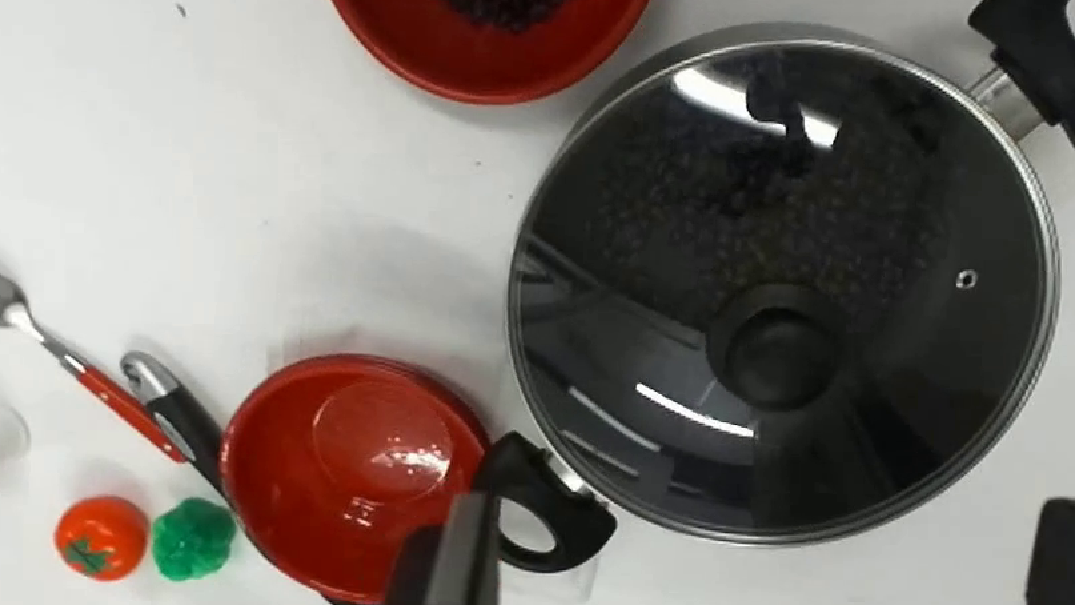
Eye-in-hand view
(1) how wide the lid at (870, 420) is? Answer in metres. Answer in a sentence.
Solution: The true width of the lid at (870, 420) is 0.247m.
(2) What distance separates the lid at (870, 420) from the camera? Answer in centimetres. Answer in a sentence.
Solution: Relative to the camera, the lid at (870, 420) sits at a depth of 49.8cm.
